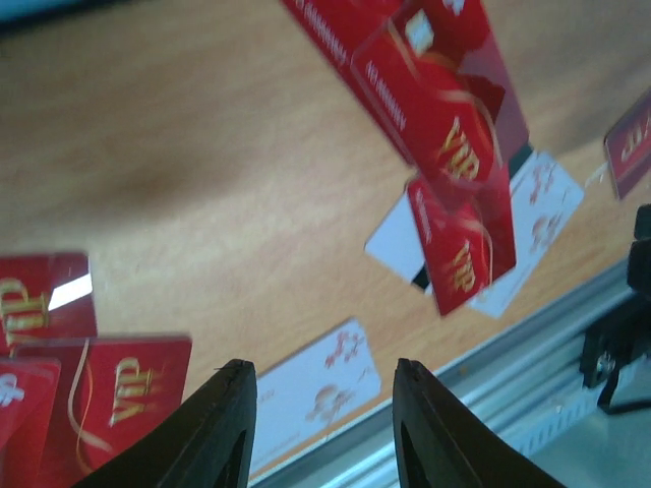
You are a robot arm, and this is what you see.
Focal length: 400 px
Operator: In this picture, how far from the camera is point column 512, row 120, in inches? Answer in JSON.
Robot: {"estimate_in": 6.8}
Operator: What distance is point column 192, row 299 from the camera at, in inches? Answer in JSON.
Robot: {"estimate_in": 5.6}
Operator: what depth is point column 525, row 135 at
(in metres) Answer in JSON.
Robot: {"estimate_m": 0.180}
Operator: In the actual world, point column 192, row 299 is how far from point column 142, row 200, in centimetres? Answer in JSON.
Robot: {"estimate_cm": 4.0}
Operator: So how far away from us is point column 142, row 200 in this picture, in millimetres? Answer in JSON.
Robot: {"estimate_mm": 121}
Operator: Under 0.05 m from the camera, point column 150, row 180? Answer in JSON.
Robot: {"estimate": false}
